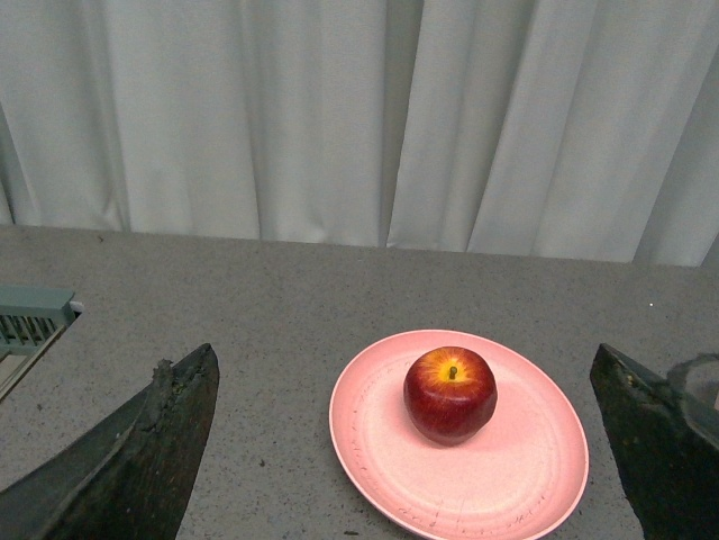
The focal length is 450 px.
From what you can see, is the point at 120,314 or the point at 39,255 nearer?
the point at 120,314

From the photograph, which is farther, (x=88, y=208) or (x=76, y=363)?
(x=88, y=208)

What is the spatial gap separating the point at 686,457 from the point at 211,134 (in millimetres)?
641

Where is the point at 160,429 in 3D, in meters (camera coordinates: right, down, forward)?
(-0.033, 0.025, 0.073)

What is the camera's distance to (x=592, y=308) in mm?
607

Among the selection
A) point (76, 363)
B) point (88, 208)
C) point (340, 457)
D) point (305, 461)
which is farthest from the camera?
point (88, 208)

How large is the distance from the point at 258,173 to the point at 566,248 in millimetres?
487

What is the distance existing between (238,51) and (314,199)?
8.59 inches

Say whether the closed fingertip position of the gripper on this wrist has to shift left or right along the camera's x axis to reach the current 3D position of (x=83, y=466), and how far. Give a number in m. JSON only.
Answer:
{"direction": "left", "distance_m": 0.050}

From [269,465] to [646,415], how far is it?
35.5cm

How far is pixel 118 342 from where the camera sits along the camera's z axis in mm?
505

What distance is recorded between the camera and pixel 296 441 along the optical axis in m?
0.40

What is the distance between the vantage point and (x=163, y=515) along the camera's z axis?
7.7cm

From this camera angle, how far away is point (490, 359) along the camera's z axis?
1.566 ft

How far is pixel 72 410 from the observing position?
0.42 metres

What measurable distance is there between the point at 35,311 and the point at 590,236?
2.552 feet

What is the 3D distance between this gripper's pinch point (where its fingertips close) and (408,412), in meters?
0.31

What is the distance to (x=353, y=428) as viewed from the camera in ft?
1.33

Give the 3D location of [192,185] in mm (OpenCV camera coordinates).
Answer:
(-246, -136, 663)

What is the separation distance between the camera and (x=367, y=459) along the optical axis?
0.38 m

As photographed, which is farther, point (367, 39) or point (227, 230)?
point (227, 230)

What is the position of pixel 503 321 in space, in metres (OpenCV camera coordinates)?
(0.184, 0.056, 0.569)

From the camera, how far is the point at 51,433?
0.40 meters

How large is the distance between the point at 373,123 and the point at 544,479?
455 millimetres

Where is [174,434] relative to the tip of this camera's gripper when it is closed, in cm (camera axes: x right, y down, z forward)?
(-4.3, 0.9, -2.3)

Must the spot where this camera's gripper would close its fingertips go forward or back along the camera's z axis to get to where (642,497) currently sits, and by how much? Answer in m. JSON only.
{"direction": "back", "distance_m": 0.019}

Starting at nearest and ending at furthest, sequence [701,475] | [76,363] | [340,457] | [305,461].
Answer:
[701,475]
[340,457]
[305,461]
[76,363]
